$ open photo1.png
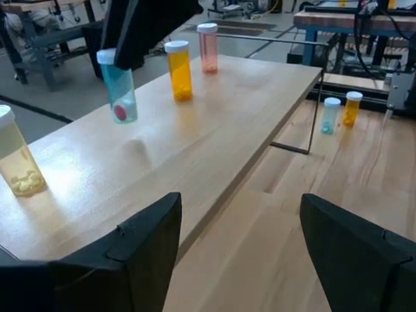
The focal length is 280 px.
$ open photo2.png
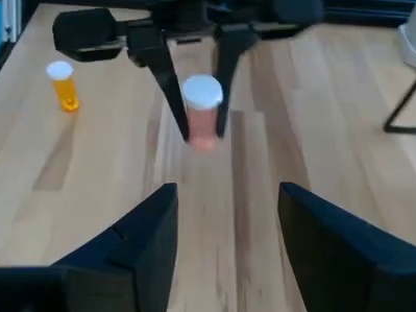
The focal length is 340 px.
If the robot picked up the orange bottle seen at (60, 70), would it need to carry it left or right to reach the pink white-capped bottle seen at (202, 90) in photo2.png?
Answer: right
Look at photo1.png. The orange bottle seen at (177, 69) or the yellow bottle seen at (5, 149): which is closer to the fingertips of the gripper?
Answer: the yellow bottle
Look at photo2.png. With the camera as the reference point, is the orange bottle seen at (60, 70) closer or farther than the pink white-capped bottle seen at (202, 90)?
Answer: farther
